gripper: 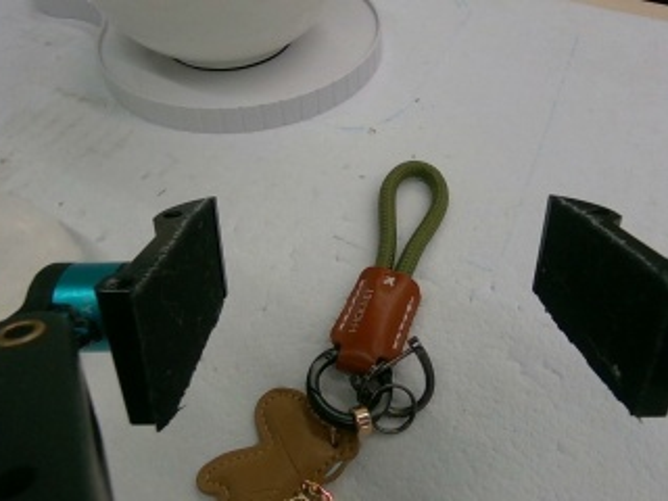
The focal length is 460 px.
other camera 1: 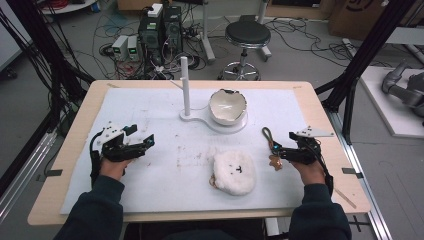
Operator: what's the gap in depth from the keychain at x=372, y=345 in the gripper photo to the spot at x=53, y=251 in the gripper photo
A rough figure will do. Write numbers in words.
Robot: four centimetres
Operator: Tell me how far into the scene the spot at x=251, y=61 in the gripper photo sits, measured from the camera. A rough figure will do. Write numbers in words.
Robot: twenty-four centimetres
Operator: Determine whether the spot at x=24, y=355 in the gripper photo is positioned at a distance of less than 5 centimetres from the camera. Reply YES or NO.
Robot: NO
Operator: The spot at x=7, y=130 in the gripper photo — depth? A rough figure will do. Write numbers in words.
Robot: twenty-four centimetres
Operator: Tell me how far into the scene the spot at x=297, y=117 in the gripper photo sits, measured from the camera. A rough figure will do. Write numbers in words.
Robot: twenty-three centimetres
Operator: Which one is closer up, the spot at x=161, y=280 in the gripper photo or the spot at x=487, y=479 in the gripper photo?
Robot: the spot at x=161, y=280 in the gripper photo
